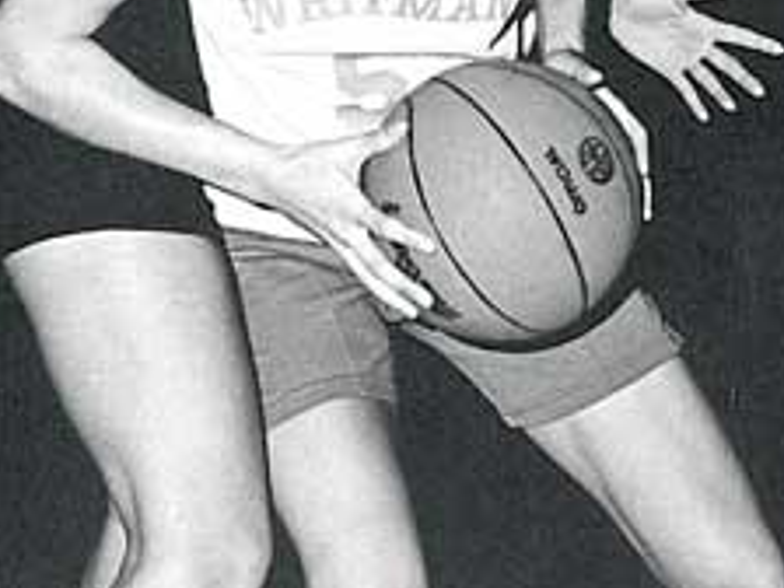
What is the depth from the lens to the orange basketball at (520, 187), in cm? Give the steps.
Edge pixels: (502, 59), (502, 349)
Actual size across the view ≈ 25.2 cm
Size in pixels = 349 - 59 = 290 px
Focal length ≈ 2820 px
Distance = focal length * actual size / size in pixels = 2820 * 25.2 / 290 = 245.0 cm
